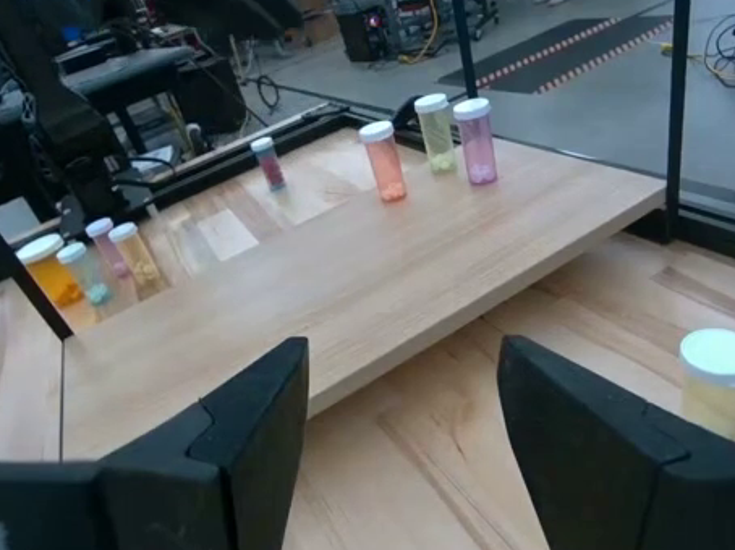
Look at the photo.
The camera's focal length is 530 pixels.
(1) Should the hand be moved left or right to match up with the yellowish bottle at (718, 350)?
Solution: Right.
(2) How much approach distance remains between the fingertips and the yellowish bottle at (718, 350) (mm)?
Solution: 84 millimetres.
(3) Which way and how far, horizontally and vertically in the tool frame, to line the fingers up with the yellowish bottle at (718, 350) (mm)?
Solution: 129 millimetres to the right, 46 millimetres down.
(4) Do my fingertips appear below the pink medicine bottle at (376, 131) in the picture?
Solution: Yes.
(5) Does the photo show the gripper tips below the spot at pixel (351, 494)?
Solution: No.
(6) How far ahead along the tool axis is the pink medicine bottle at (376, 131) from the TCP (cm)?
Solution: 31.7 centimetres.
